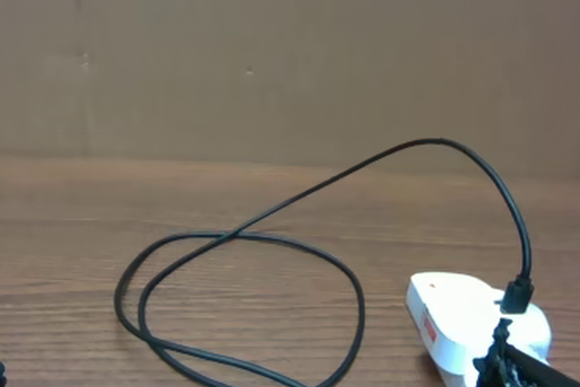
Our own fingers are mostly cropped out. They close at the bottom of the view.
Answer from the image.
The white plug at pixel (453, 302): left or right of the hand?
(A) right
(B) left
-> A
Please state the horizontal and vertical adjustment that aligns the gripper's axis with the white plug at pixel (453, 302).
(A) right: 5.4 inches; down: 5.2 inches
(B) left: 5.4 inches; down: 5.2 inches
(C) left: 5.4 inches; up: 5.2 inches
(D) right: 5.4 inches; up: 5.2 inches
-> A
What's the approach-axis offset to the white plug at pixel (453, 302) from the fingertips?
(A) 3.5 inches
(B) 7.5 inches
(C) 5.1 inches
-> B
